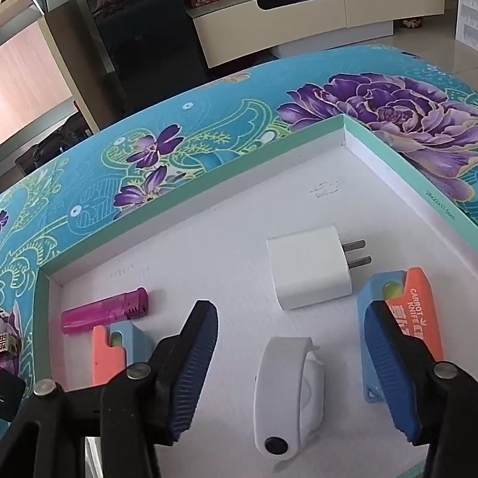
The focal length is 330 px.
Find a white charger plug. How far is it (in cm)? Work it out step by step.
Position in the image: (309, 262)
Edges: (312, 229), (328, 299)
Apparent span = √((328 − 312)² + (299 − 229)²) = 72 px
Physical span ≈ 4.1 cm
Depth = focal length × physical span ÷ apparent span = 330 × 4.1 ÷ 72 = 18.8 cm
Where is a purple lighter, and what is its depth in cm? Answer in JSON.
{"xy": [124, 306], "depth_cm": 20.0}
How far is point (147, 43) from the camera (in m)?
0.992
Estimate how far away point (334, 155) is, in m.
0.271
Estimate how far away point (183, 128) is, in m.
0.334
